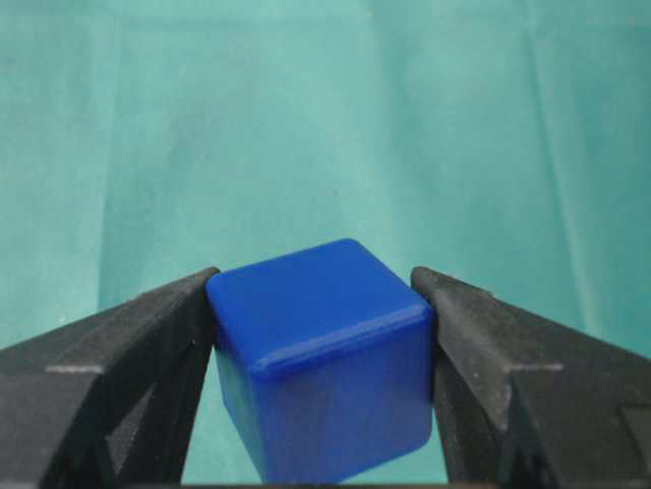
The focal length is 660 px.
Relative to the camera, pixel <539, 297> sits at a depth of 35 cm.
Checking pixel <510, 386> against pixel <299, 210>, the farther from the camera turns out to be pixel <299, 210>.
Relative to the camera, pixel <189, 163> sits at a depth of 36 cm.
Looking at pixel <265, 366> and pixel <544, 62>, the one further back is pixel <544, 62>.
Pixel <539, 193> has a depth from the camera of 37 cm.
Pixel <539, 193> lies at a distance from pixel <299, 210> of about 13 cm.
